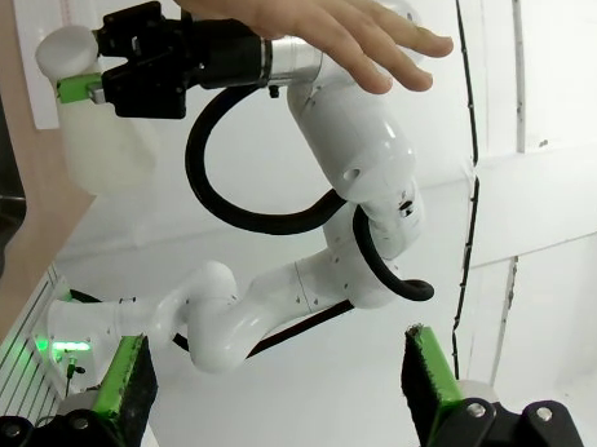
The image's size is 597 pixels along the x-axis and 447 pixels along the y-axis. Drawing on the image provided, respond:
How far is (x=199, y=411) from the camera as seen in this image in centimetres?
184.7

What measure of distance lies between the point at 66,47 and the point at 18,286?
319mm

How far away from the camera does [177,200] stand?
64.48 inches

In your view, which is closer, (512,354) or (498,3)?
(498,3)

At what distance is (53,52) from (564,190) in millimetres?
2010

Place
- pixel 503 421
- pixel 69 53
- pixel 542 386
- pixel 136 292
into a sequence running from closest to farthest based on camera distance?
pixel 503 421 → pixel 69 53 → pixel 136 292 → pixel 542 386

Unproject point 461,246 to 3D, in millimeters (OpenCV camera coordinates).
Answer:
(649, 94, 1789)

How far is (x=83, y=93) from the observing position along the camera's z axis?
0.336 meters

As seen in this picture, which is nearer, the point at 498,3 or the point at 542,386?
the point at 498,3

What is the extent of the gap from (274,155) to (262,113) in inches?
5.99

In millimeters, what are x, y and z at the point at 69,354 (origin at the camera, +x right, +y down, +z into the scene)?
(-477, 283, 881)

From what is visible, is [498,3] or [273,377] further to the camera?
[273,377]

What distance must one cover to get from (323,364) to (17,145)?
5.107ft

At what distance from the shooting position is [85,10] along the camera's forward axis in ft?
2.330

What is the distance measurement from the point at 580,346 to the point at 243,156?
205.5cm

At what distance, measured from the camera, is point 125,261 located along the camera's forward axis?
170.0 centimetres

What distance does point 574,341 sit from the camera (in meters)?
2.158

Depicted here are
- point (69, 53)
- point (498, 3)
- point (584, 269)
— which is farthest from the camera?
point (584, 269)

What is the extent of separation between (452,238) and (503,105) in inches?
21.55

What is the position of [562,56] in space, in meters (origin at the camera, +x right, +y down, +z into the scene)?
(1.077, -0.651, 1.599)

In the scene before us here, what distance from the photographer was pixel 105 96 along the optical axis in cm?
33.6

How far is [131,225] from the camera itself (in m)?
1.650

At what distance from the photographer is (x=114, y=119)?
391 mm
